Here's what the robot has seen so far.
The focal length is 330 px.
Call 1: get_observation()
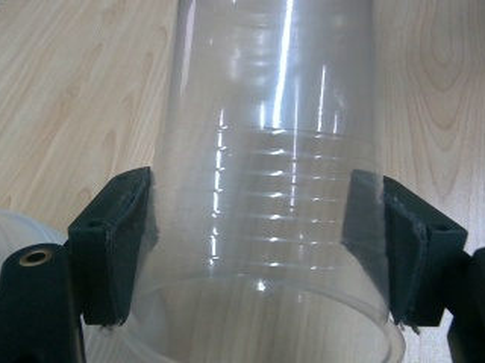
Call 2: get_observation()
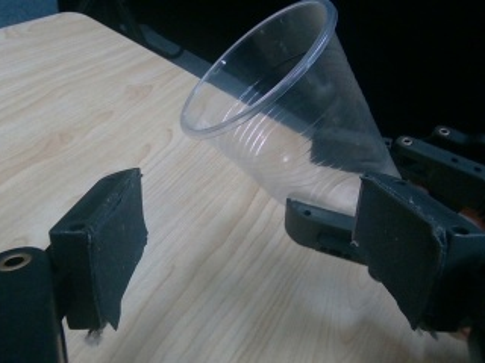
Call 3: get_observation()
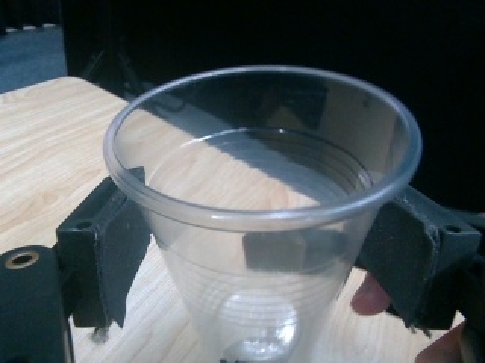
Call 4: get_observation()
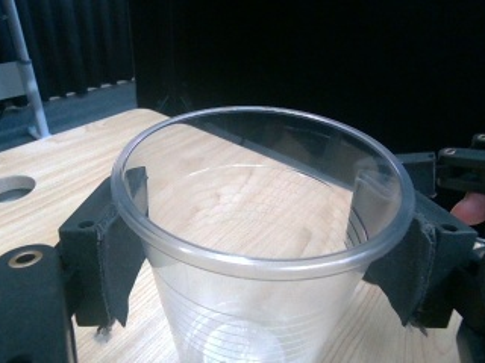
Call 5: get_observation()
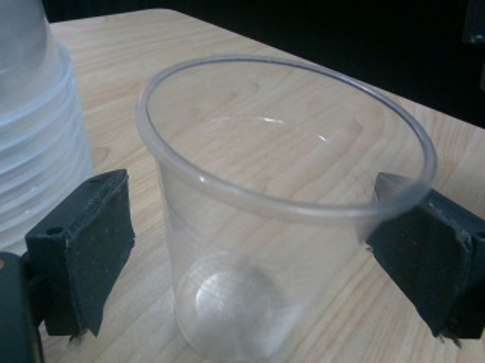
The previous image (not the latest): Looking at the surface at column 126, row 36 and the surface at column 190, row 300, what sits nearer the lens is the surface at column 190, row 300.
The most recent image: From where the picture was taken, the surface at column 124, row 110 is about 24.8 cm away.
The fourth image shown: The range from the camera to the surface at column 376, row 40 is 88.6 cm.
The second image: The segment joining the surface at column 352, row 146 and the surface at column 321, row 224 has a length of 3.6 cm.
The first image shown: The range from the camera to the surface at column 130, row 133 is 24.4 cm.
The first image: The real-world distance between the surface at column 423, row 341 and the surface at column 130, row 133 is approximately 21.7 cm.
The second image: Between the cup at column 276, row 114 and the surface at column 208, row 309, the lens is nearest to the cup at column 276, row 114.
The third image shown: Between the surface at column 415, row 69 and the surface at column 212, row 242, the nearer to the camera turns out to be the surface at column 212, row 242.
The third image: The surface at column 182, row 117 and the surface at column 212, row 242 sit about 5.5 cm from each other.
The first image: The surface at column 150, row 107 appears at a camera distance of 25.3 cm.
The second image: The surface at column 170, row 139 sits 32.5 cm from the camera.
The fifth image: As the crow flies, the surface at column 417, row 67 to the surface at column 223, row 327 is 70.6 cm.
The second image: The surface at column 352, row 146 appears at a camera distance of 13.4 cm.
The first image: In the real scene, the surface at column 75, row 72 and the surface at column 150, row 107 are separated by 10.1 cm, point to point.
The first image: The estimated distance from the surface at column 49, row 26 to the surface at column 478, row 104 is 38.9 cm.
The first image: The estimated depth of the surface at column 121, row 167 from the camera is 23.0 cm.
